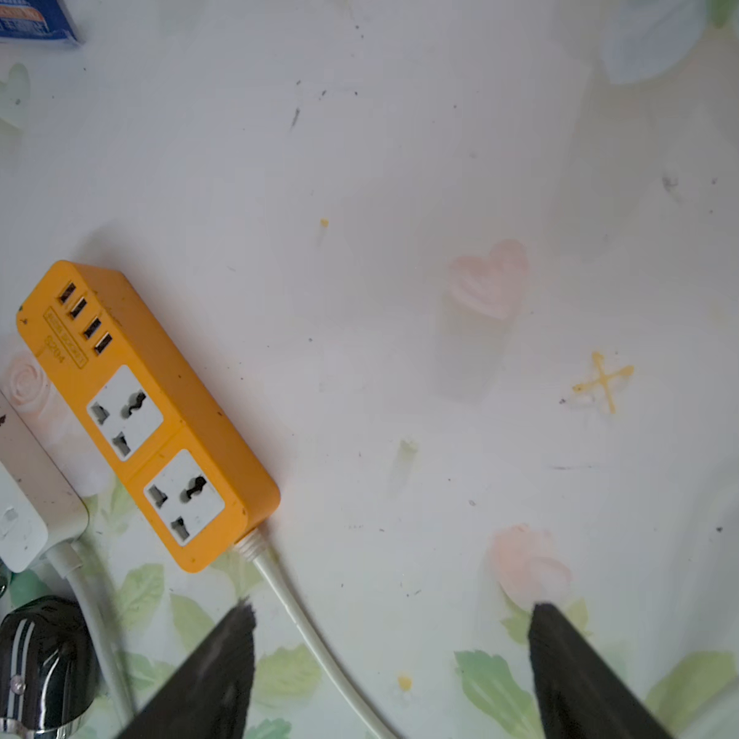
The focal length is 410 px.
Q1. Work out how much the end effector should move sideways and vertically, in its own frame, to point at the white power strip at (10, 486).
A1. 219 millimetres left, 65 millimetres down

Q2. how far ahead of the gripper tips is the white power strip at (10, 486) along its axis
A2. Around 123 millimetres

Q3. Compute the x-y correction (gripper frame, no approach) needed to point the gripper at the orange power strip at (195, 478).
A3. 99 millimetres left, 42 millimetres down

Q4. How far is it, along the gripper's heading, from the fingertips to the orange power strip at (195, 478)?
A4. Around 101 millimetres

